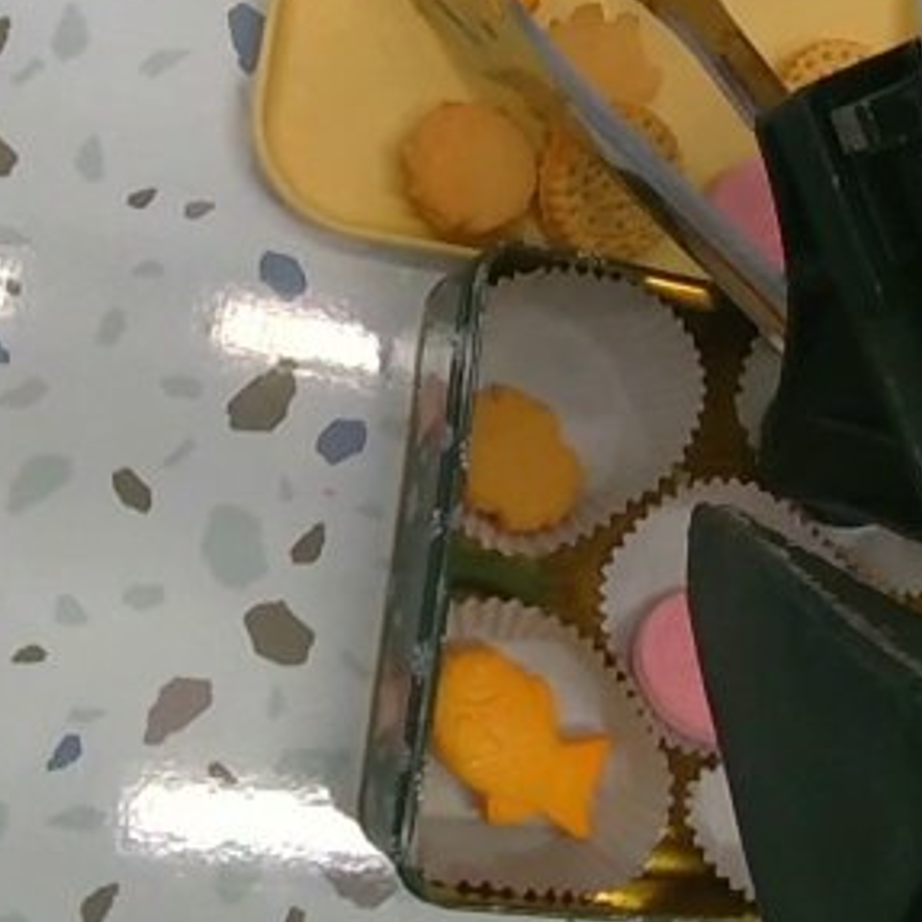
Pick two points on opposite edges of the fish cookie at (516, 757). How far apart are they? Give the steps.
True size ≈ 4.1 cm
Edge pixels: (505, 823), (532, 671)
Size in pixels = √((532 − 505)² + (823 − 671)²) = 154 px
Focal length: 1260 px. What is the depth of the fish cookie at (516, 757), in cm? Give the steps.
Distance from the camera = focal length × true size / size in pixels = 1260 × 4.1 / 154 = 33.5 cm
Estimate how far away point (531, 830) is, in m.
0.35
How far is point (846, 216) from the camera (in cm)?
25.3
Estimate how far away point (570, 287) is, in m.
0.36
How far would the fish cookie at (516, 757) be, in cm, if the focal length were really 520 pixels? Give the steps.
Distance from the camera = focal length × true size / size in pixels = 520 × 4.1 / 154 = 13.8 cm
